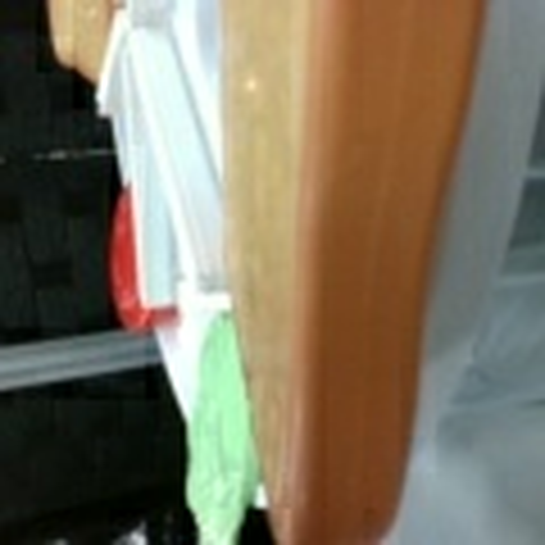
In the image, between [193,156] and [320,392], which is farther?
[193,156]

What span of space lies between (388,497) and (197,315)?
18.1 centimetres

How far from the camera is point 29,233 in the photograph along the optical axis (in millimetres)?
681

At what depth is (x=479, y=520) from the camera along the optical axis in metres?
0.243

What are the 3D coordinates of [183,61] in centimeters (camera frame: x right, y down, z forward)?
(-2.8, -5.9, 17.5)

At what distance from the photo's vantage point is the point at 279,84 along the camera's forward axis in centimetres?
6.5

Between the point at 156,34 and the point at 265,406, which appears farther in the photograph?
the point at 156,34

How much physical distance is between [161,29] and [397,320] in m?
0.143

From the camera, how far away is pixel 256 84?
7.8cm

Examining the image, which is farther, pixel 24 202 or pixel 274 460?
pixel 24 202

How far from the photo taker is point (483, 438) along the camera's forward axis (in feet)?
0.751

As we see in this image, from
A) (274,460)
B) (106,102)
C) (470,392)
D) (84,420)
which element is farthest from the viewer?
(84,420)

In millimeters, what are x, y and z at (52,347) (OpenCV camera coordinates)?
(-197, 43, 562)

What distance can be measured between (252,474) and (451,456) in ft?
0.344

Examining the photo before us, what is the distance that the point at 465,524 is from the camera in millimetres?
247

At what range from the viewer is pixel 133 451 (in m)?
0.835

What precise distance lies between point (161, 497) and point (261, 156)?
0.867 metres

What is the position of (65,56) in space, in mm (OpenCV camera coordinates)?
(-102, -105, 310)

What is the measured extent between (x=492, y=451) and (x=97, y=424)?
0.650 metres

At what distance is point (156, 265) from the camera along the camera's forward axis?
0.730 feet

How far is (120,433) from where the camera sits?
0.815 metres

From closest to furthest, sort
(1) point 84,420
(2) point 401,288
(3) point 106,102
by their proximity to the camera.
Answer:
(2) point 401,288 < (3) point 106,102 < (1) point 84,420
